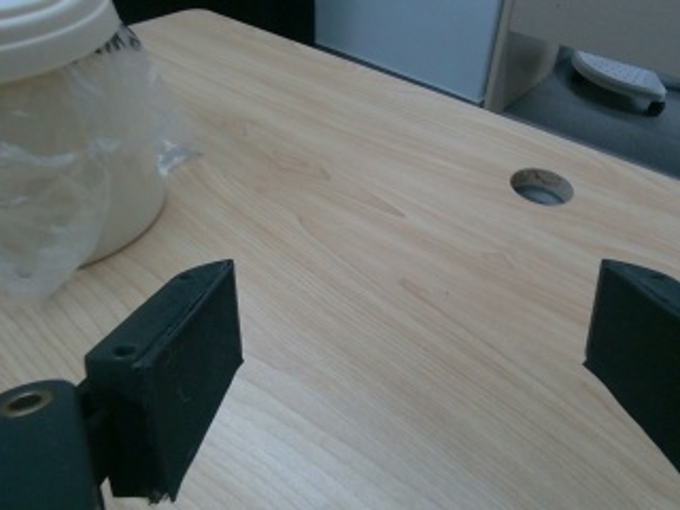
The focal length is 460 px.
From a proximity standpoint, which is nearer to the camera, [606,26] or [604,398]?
[604,398]

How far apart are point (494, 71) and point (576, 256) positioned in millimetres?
1400

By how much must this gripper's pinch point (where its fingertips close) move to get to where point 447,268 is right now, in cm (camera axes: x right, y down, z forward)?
(5.2, 0.0, 18.3)

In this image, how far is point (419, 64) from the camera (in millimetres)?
1669

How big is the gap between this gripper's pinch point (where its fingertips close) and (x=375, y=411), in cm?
13.3

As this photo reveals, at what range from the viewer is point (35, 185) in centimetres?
24.6

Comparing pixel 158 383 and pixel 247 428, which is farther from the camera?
pixel 247 428

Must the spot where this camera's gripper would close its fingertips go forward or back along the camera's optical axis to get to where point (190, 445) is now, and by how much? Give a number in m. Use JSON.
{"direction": "back", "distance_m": 0.036}

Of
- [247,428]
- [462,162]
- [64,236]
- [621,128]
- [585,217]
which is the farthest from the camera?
[621,128]

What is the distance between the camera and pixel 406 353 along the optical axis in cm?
24.9

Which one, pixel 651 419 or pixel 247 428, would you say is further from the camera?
pixel 247 428

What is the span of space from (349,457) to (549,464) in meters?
0.092

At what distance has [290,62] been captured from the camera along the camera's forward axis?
52.8 centimetres

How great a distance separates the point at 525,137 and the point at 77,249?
0.366m

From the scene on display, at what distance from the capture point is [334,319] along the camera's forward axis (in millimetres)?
266

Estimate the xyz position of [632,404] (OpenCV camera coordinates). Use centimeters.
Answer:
(5.3, 2.7, 8.0)

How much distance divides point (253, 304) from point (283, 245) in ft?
0.173

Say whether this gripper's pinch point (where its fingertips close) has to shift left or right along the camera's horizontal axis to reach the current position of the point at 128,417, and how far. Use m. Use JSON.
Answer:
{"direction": "left", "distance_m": 0.046}

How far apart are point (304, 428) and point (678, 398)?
0.581 ft

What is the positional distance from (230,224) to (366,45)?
165.5 centimetres

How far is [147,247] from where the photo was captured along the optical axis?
0.312m

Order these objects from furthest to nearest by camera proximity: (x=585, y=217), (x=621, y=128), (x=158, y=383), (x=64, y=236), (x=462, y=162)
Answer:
(x=621, y=128)
(x=462, y=162)
(x=585, y=217)
(x=64, y=236)
(x=158, y=383)

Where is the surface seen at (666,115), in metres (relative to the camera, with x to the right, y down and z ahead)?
(1.261, -0.539, 1.681)

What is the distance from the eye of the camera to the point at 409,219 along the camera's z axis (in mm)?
330

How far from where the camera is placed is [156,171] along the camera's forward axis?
318 mm

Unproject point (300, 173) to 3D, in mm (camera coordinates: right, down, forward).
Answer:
(-31, -65, 372)

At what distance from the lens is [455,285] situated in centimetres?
28.4
